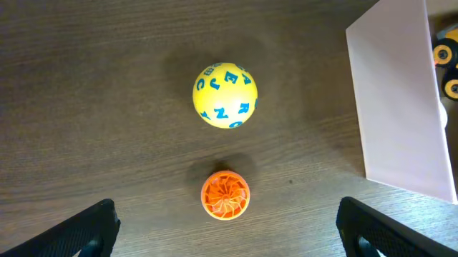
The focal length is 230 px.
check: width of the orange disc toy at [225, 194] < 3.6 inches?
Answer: yes
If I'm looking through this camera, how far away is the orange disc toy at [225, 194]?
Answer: The depth is 9.5 inches.
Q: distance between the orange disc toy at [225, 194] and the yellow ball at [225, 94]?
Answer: 4.1 inches or so.
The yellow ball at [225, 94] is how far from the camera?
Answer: Approximately 8.3 inches.
